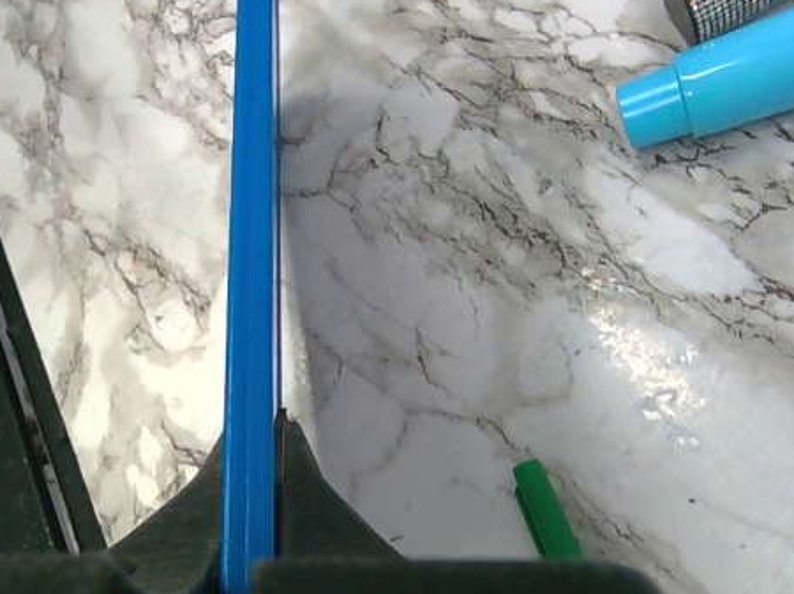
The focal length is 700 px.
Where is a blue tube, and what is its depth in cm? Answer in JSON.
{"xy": [741, 78], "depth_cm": 22.9}
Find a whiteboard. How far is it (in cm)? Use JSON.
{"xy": [253, 184], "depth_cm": 9.3}
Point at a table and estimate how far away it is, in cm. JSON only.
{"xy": [433, 272], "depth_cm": 30.1}
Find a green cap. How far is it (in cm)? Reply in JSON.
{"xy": [544, 510], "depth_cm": 24.6}
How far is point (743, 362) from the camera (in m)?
0.232
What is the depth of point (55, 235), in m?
0.452
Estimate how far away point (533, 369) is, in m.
0.268
